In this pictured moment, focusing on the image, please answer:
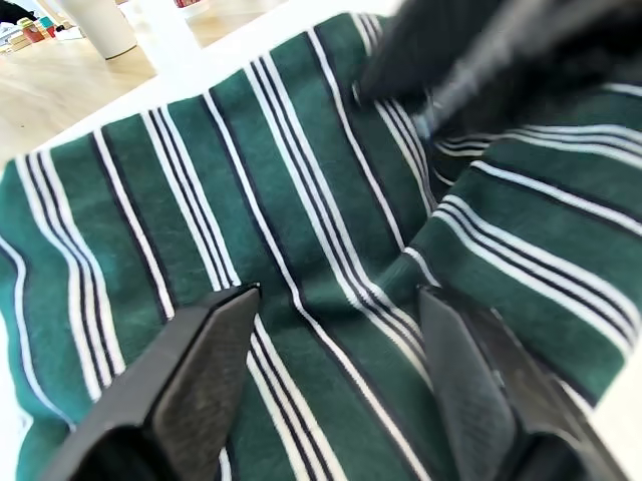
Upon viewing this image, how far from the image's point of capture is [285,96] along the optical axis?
0.118 metres

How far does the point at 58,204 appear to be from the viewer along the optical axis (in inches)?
4.21

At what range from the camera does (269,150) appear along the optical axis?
0.117 meters

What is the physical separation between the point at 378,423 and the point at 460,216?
7.1 cm

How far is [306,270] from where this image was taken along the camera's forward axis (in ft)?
0.370

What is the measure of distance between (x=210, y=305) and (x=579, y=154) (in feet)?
0.372

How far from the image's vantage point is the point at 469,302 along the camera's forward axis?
0.249ft

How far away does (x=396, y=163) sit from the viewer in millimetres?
121

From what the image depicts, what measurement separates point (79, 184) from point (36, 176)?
0.044 feet

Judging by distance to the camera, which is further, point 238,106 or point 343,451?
point 238,106

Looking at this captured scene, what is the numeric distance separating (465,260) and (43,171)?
0.489 ft

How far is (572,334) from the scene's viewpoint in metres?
0.079

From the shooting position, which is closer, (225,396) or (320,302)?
(225,396)

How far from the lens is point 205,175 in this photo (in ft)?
0.383

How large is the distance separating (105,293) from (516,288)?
0.134 meters

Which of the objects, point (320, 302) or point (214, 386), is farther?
point (320, 302)

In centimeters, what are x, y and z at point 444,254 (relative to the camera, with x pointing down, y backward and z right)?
(-0.2, -10.3, 3.9)

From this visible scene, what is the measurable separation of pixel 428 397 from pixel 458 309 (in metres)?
0.027

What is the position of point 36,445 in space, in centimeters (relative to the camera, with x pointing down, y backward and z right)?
(5.4, -8.6, -8.5)

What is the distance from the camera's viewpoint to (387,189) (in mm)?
119

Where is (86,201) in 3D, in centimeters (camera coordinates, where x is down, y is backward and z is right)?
(-2.1, -10.9, -8.7)
